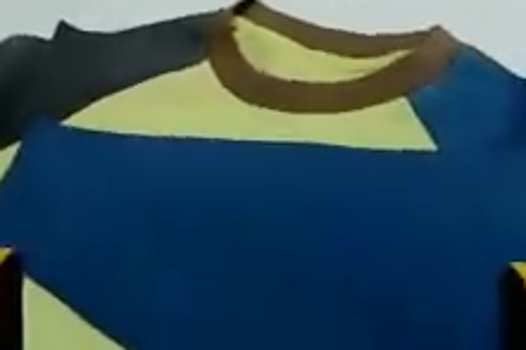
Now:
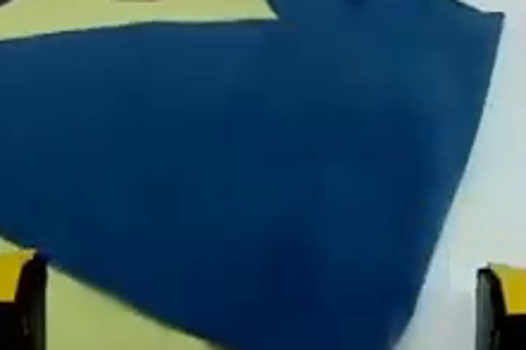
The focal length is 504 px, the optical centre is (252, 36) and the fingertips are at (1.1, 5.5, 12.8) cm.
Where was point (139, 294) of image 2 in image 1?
out of view
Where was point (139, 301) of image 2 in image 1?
out of view
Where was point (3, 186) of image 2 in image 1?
[125, 295]
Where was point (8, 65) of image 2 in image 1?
[131, 163]
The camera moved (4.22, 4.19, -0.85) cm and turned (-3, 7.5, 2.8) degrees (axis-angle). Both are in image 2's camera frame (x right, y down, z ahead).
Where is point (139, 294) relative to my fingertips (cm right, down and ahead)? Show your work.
In image 1: out of view, so can't triangulate
Depth by eye ≈ 14.6 cm
Right of the camera ≈ -3.7 cm
Down from the camera ≈ 8.4 cm
Offset = (right, down, depth) − fingertips = (-3.7, 8.4, 14.6) − (1.1, 5.5, 12.8) = (-4.8, 2.9, 1.8) cm
Would closing now pinch that exact spot? no
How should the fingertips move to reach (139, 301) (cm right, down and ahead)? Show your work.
In image 1: out of view, so can't triangulate
Depth by eye ≈ 14.4 cm
Right of the camera ≈ -3.7 cm
Down from the camera ≈ 8.6 cm
Offset = (right, down, depth) − fingertips = (-3.7, 8.6, 14.4) − (1.1, 5.5, 12.8) = (-4.8, 3.1, 1.6) cm
Would closing now pinch that exact spot? no
